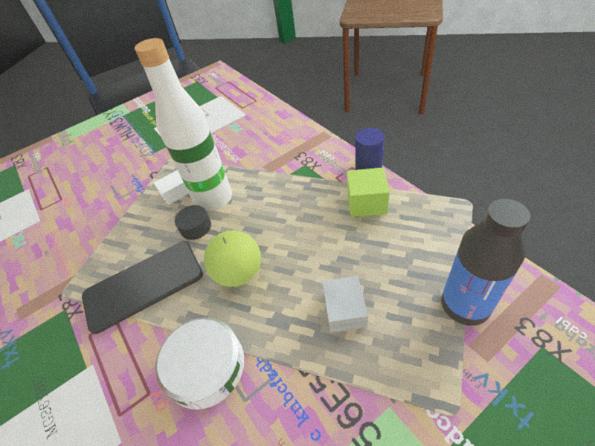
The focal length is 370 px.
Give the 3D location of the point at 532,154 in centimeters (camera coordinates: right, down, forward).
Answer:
(102.2, -30.0, 161.5)

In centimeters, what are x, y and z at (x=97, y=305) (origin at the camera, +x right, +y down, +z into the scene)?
(-24.6, 10.2, 45.4)

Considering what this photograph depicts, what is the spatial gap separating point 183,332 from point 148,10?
1.454 meters

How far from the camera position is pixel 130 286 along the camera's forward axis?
46.7cm

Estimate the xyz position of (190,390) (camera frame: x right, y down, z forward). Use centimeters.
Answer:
(-10.1, 15.8, 34.9)

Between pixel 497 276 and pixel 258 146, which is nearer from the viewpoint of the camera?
pixel 497 276

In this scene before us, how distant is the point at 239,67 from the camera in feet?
8.063

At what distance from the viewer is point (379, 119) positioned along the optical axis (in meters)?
1.907

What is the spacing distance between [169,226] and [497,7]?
2546 mm

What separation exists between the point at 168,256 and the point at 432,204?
1.188 feet

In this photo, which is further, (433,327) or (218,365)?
(433,327)

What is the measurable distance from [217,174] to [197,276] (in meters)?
0.144

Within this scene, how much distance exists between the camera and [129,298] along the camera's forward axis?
0.456 m

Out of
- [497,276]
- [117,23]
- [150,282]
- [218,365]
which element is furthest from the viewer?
[117,23]

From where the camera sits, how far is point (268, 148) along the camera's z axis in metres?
0.630

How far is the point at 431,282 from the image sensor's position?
16.90 inches

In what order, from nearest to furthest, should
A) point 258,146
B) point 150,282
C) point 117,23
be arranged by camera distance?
point 150,282 → point 258,146 → point 117,23

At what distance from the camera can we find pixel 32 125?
2288 mm

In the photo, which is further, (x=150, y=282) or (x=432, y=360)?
(x=150, y=282)

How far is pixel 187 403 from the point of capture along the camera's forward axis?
0.350 meters

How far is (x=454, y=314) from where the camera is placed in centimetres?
39.0

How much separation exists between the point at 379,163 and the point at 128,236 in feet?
1.242

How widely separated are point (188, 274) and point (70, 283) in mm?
166
